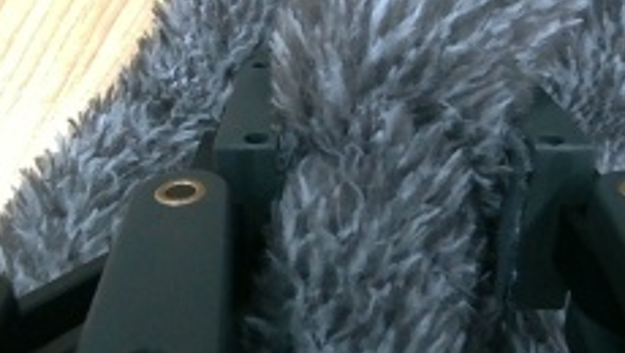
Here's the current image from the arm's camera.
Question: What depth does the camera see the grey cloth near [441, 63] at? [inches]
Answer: 3.2 inches

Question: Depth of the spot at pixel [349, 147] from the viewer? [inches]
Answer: 3.2 inches

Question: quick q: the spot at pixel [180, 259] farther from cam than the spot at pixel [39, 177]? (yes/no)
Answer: no

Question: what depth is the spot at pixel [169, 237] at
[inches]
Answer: 2.7 inches

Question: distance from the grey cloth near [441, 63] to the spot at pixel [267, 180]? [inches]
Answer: 1.2 inches

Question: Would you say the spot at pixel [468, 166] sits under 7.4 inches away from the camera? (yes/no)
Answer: yes

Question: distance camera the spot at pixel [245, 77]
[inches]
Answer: 3.8 inches

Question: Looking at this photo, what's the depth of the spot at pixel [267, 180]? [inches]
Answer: 3.2 inches

